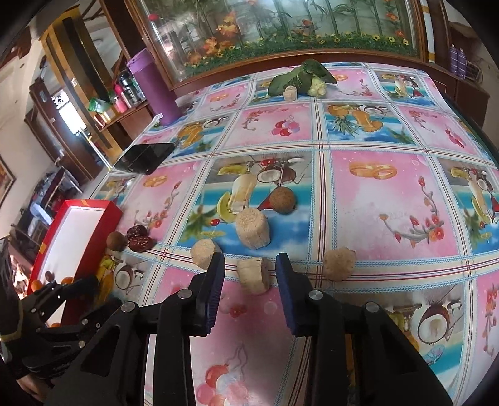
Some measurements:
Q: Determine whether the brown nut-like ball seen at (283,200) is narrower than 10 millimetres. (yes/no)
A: no
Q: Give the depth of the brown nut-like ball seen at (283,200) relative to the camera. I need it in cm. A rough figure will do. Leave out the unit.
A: 15
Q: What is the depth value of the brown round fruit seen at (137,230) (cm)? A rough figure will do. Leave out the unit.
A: 19
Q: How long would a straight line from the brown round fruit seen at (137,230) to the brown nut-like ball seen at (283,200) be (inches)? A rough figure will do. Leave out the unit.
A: 6
